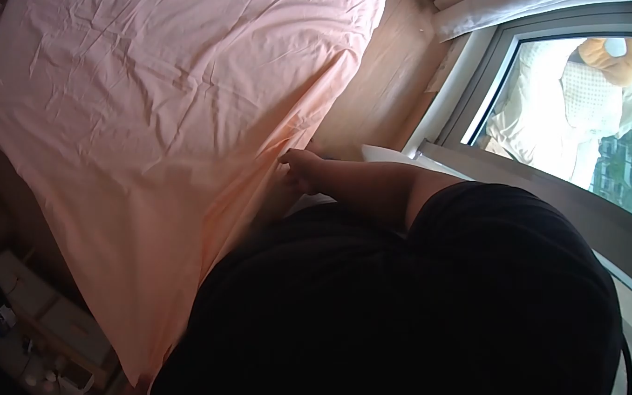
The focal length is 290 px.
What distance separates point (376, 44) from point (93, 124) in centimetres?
111.3

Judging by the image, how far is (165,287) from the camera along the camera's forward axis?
47.8cm

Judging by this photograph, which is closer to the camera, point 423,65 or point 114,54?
point 114,54

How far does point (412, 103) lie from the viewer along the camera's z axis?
114.2 cm

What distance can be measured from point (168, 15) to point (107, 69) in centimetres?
23.5

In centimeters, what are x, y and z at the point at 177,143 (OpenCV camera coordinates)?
(-35.3, -14.1, 67.0)

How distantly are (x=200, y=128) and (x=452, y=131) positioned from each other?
2.896 ft

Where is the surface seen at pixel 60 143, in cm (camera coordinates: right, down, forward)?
(-78.9, -17.2, 61.6)

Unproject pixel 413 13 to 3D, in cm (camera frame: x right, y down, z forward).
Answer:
(46.5, -81.1, 103.6)

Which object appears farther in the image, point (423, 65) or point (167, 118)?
point (423, 65)

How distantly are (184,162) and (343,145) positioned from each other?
71.0 centimetres

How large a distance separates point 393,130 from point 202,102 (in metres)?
0.805

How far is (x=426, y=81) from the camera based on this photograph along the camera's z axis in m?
1.117

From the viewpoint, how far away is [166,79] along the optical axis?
62.3 cm

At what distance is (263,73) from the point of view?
0.654m

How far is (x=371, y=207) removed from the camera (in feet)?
1.193

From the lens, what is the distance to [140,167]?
64.7 centimetres

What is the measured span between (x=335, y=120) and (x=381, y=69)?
306mm

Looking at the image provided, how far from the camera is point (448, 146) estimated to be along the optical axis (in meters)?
0.992

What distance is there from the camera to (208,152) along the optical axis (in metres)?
0.666

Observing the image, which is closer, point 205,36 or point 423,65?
point 205,36
